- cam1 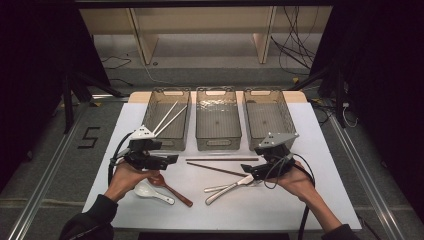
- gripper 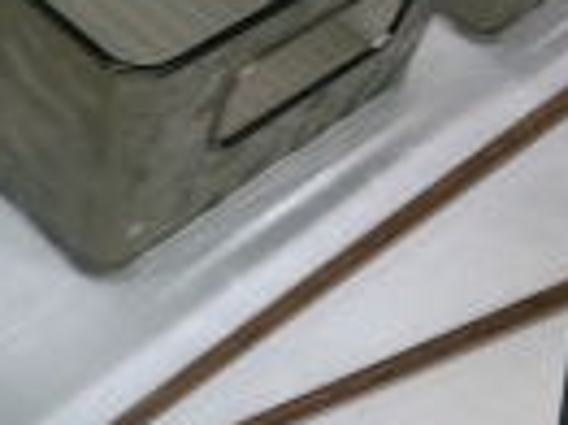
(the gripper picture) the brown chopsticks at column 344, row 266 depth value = 28.0 cm
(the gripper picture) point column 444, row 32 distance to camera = 37.0 cm
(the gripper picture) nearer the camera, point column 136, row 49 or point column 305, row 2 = point column 305, row 2
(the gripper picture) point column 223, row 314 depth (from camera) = 26.1 cm
